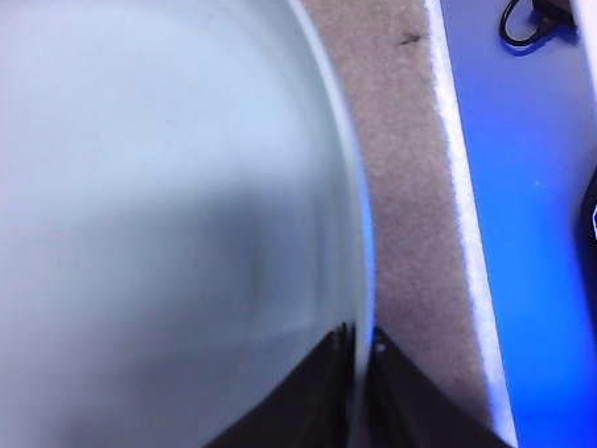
Tell me the distance between pixel (336, 258) and pixel (346, 374). (Unit: cm) Number only.
4.7

Could you estimate how far pixel (83, 62) is from the camera? (Unit: cm) Number only.
20.4

Tell me the distance from the viewpoint to pixel (336, 258). (Unit: cm) Number only.
15.7

